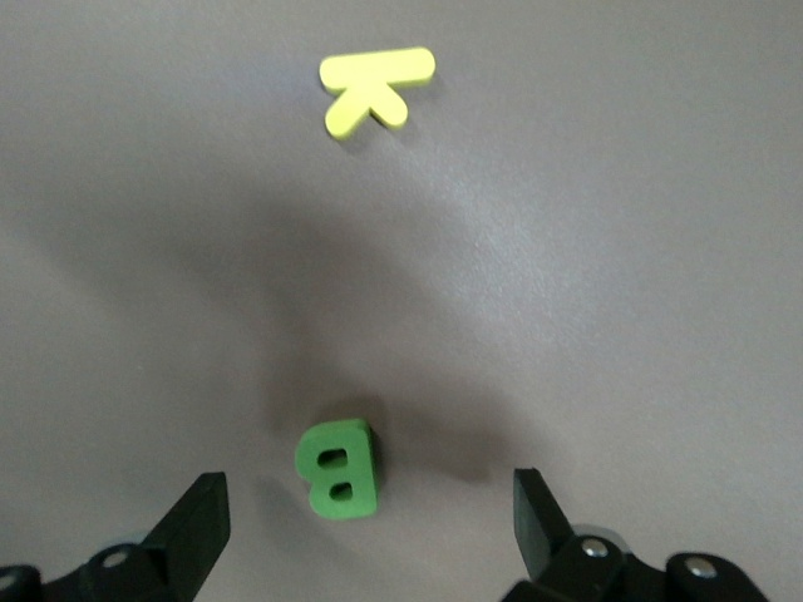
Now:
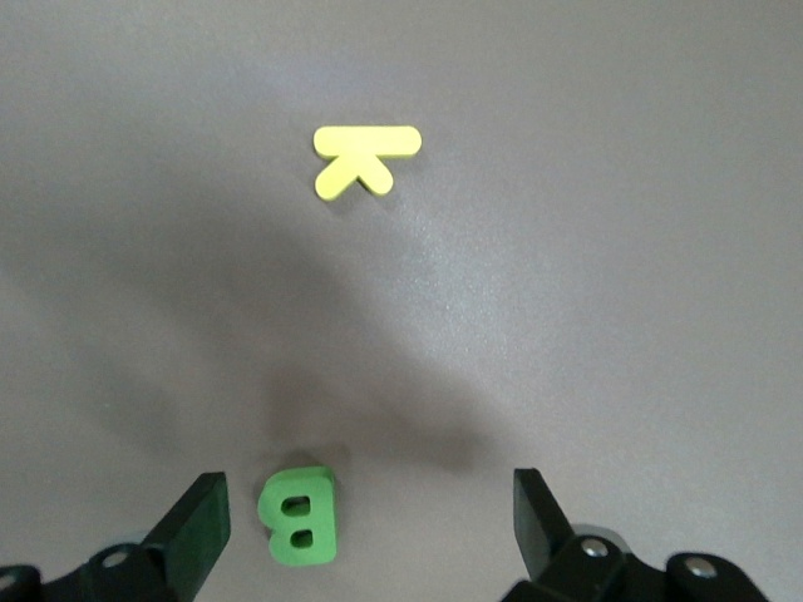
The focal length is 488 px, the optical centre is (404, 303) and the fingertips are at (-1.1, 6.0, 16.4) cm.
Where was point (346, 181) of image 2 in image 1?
[358, 115]
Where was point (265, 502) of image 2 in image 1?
[301, 455]
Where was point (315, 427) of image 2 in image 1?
[347, 379]
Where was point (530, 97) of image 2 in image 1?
[554, 3]
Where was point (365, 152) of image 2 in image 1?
[376, 81]
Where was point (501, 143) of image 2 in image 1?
[524, 59]
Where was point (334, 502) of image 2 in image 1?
[371, 455]
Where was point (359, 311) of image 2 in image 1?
[381, 255]
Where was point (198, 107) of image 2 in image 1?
[198, 50]
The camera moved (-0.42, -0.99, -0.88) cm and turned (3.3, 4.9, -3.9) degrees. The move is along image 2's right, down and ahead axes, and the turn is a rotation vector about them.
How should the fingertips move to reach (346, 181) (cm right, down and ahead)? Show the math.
In image 1: (358, 115)
Lens distortion: small
With the camera's turn undone = (358, 115) rotated by (-3.3, -4.9, 3.9) degrees = (329, 141)
Shift in y = 141 - 181 = -40 px
Pixels from centre = 141 - 303 = -162 px
Depth = (focal length * move down - pixels from centre * move ahead) / shift = (488 * (-0.99) - (-162) * (-0.88)) / (-40) = (-483.12 - 142.56) / (-40) = -625.68 / (-40) = 15.6 cm
Right of the camera = (x - centre x) * depth / focal length = (346 - 404) * 15.6 / 488 = -1.9 cm
Down from the camera = (y - centre y) * depth / focal length = (181 - 303) * 15.6 / 488 = -3.9 cm
Offset = (right, down, depth) - fingertips = (-1.9, -3.9, 15.6) - (-1.1, 6.0, 16.4) = (-0.8, -9.9, -0.8) cm
Between the fingers? no
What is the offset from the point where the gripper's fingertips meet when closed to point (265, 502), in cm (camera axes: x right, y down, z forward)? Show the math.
In image 1: (301, 455)
Lens distortion: small
With the camera's turn undone = (301, 455) rotated by (-3.3, -4.9, 3.9) degrees = (242, 481)
Shift in x = 242 - 265 = -23 px
Pixels from centre = 242 - 404 = -162 px
Depth = (focal length * move right - pixels from centre * move ahead) / shift = (488 * (-0.42) - (-162) * (-0.88)) / (-23) = (-204.96 - 142.56) / (-23) = -347.52 / (-23) = 15.1 cm
Right of the camera = (x - centre x) * depth / focal length = (265 - 404) * 15.1 / 488 = -4.3 cm
Down from the camera = (y - centre y) * depth / focal length = (502 - 303) * 15.1 / 488 = 6.2 cm
Offset = (right, down, depth) - fingertips = (-4.3, 6.2, 15.1) - (-1.1, 6.0, 16.4) = (-3.2, 0.2, -1.3) cm
Between the fingers? maybe
